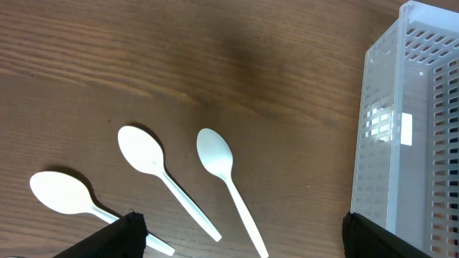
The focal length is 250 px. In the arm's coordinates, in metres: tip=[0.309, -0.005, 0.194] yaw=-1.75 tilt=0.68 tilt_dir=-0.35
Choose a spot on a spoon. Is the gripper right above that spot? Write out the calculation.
Spoon: pixel (213, 149)
Going straight down, the gripper lands at: (215, 202)
Offset right in the image ≈ -0.004 m
Offset up in the image ≈ 0.062 m
Image right, in the arm's axes = (cos(yaw), sin(yaw)) = (cos(-1.75), sin(-1.75)) = (-0.178, -0.984)
Image up, in the arm's axes = (-sin(yaw), cos(yaw)) = (0.984, -0.178)
Move = offset right × image right + offset up × image up = -0.004 × (-0.178, -0.984) + 0.062 × (0.984, -0.178) = (0.062, -0.007) m
Target = tip + move = (0.309, -0.005) + (0.062, -0.007) = (0.371, -0.012) m
Length of the move = √(0.062² + (-0.007)²) = 0.062 m
Lined up (within 0.02 m)? 0.062 ≥ 0.02, so no
